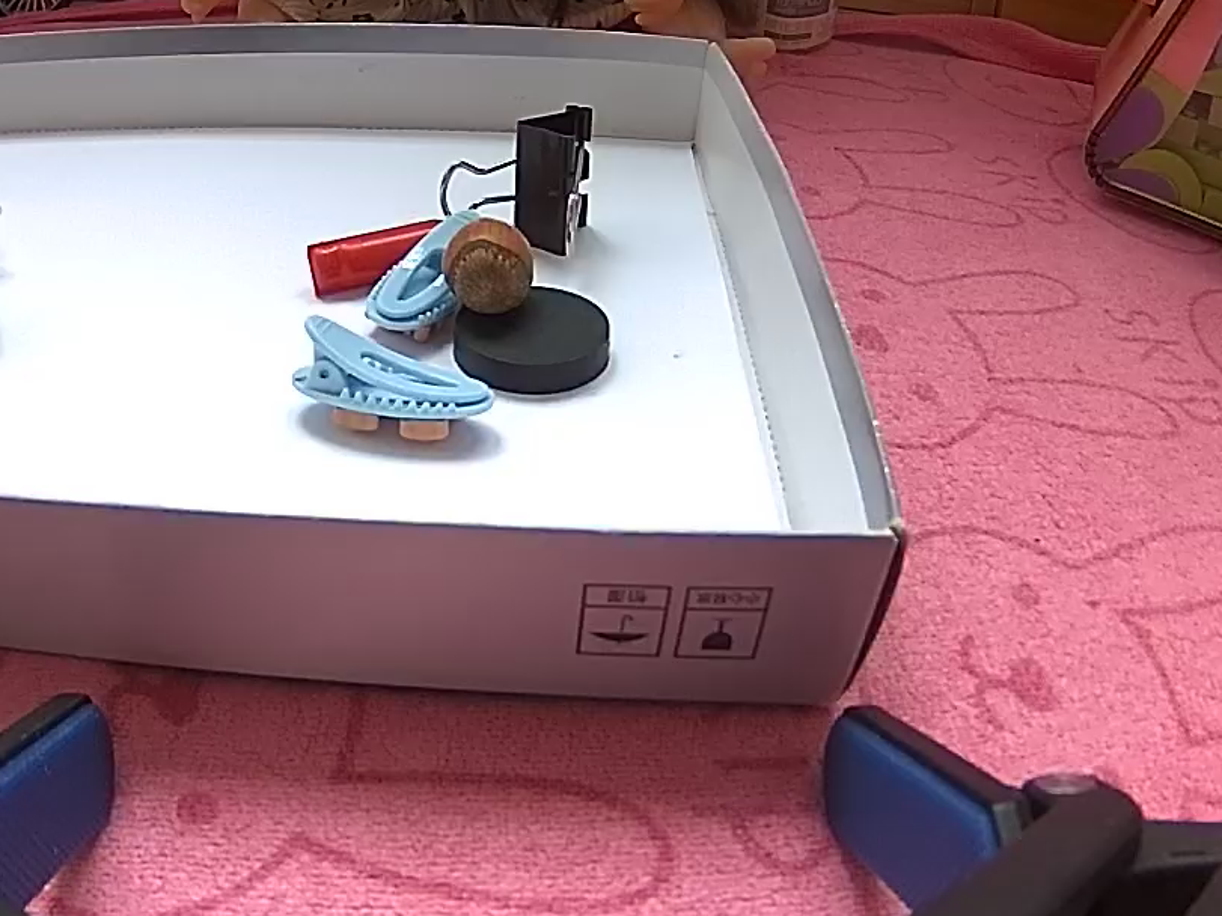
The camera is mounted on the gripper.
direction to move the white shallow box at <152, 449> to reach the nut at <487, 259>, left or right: right
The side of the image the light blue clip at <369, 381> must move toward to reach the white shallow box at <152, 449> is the left.
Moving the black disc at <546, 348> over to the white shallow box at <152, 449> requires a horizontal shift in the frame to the left.
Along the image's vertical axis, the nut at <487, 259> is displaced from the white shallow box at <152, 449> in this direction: up.
